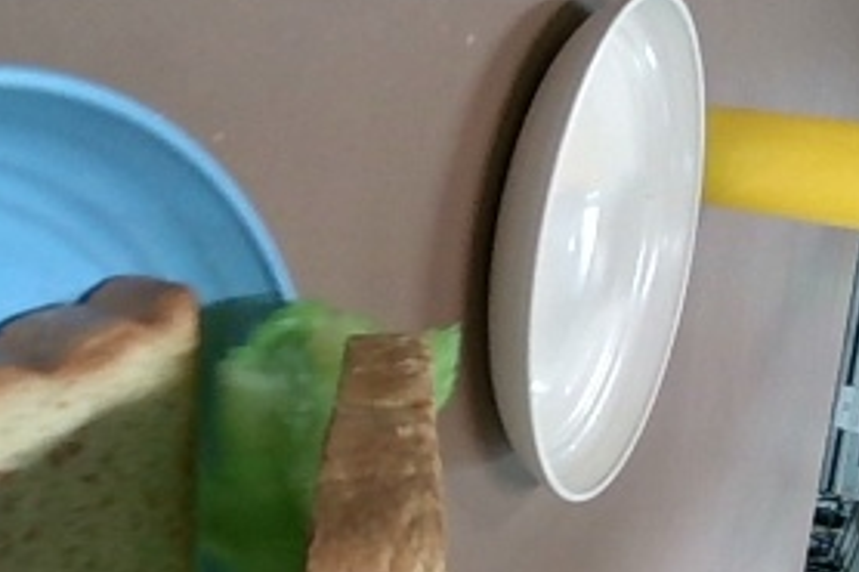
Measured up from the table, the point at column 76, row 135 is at 2 centimeters.
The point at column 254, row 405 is 4 centimeters above the table.
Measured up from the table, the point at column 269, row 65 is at 0 centimeters.
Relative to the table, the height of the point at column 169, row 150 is 2 centimeters.
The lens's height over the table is 16 centimeters.
